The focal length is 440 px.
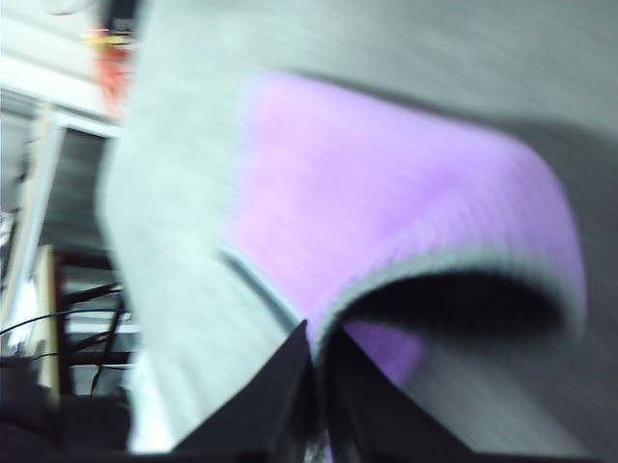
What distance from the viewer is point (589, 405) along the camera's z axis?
110 mm

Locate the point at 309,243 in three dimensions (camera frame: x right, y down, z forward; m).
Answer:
(-0.004, 0.006, 0.208)

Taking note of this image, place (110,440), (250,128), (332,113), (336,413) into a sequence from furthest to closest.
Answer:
(110,440) → (250,128) → (332,113) → (336,413)

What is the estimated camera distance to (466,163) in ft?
0.472

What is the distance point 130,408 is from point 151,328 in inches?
2.98

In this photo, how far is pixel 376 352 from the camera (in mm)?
148

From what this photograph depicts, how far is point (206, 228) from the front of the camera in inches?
13.04

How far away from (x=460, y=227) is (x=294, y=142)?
0.376 feet

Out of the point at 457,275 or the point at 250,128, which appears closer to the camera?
the point at 457,275

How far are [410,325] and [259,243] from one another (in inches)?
4.61

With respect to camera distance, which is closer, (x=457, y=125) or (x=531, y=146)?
(x=531, y=146)

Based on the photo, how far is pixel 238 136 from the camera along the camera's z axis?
1.025ft

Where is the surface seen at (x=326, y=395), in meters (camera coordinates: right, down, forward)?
(0.002, 0.040, 0.105)

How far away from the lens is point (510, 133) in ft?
0.465

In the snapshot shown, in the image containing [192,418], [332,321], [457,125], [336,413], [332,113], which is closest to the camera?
[336,413]

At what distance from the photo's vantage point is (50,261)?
1.158m

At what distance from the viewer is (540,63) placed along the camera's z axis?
13.7 cm

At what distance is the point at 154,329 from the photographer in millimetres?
386

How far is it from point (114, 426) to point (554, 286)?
1.280 ft

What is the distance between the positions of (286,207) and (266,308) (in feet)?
0.183

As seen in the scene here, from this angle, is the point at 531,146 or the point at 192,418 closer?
the point at 531,146

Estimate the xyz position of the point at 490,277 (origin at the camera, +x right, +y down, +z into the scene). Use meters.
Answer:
(0.051, 0.014, 0.130)
